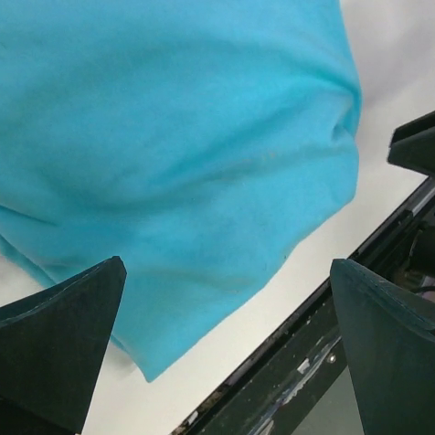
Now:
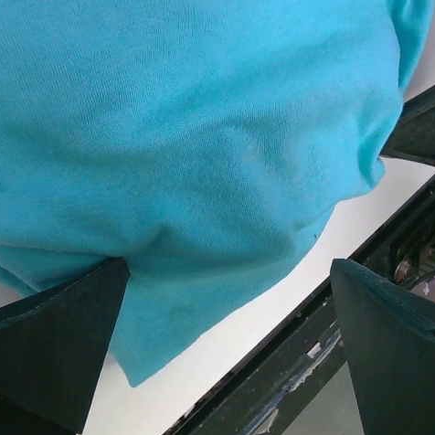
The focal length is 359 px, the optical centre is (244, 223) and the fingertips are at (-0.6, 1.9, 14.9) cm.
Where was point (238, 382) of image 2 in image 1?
[235, 391]
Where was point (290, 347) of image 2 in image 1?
[280, 361]
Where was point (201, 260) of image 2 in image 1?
[194, 275]
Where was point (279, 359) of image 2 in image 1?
[270, 372]
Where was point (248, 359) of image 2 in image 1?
[241, 372]
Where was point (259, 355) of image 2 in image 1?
[251, 369]
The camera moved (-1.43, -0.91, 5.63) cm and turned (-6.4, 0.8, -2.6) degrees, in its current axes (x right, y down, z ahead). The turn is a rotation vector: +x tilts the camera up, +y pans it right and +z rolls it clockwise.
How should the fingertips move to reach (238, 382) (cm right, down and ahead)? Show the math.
Same point in image 1: (235, 391)
Lens distortion: small
Without the rotation = (235, 391) rotated by (6.4, -0.8, 2.6) degrees = (224, 344)
Disparity in y = 344 - 382 = -38 px
Pixels from centre = 344 - 223 = 121 px
Depth = (focal length * move down - pixels from centre * move ahead) / disparity = (359 * (-0.91) - 121 * 5.63) / (-38) = (-326.69 - 681.23) / (-38) = -1007.92 / (-38) = 26.5 cm
Right of the camera = (x - centre x) * depth / focal length = (238 - 244) * 26.5 / 359 = -0.4 cm
Down from the camera = (y - centre y) * depth / focal length = (382 - 223) * 26.5 / 359 = 11.7 cm
Offset = (right, down, depth) - fingertips = (-0.4, 11.7, 26.5) - (-0.6, 1.9, 14.9) = (0.2, 9.8, 11.6) cm
Between the fingers? no
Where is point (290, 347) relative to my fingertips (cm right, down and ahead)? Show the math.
Same point in image 1: (280, 361)
Lens distortion: small
Without the rotation = (280, 361) rotated by (6.4, -0.8, 2.6) degrees = (269, 318)
Disparity in y = 318 - 347 = -29 px
Pixels from centre = 318 - 223 = 95 px
Depth = (focal length * move down - pixels from centre * move ahead) / disparity = (359 * (-0.91) - 95 * 5.63) / (-29) = (-326.69 - 534.85) / (-29) = -861.54 / (-29) = 29.7 cm
Right of the camera = (x - centre x) * depth / focal length = (290 - 244) * 29.7 / 359 = 3.8 cm
Down from the camera = (y - centre y) * depth / focal length = (347 - 223) * 29.7 / 359 = 10.3 cm
Offset = (right, down, depth) - fingertips = (3.8, 10.3, 29.7) - (-0.6, 1.9, 14.9) = (4.4, 8.4, 14.8) cm
Between the fingers? no
